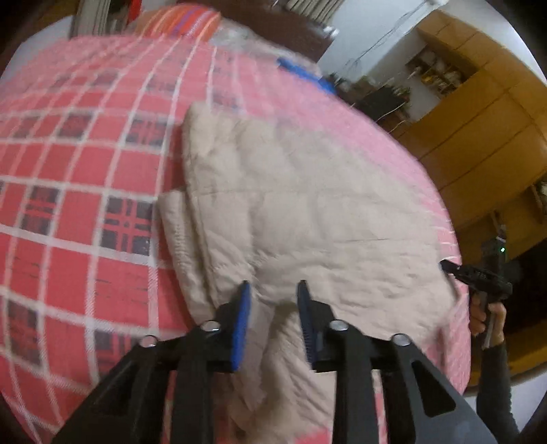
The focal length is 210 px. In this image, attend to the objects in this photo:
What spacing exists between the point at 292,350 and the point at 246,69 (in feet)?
1.471

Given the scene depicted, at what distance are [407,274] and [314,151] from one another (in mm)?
189

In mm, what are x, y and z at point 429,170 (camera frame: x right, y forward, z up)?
(1343, 1374, 535)

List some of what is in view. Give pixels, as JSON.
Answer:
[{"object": "red checked sheet", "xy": [68, 212]}]

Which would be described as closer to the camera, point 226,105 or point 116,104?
point 116,104

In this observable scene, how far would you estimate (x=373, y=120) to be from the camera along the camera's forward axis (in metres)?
1.793

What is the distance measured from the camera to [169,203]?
0.129 meters

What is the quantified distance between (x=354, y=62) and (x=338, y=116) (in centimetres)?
259.1

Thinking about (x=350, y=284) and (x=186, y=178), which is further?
(x=350, y=284)

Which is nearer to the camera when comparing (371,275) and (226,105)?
(371,275)

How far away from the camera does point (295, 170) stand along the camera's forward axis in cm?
19.4

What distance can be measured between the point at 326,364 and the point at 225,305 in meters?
0.054

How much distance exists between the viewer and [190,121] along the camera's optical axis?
0.519ft

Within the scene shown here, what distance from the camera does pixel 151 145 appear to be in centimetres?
15.6

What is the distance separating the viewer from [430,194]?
60.8 centimetres

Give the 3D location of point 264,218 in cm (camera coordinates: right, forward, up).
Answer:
(-0.6, 14.9, 1.0)

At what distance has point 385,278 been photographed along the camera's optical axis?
0.632 feet

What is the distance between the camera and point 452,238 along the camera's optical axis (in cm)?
57.7
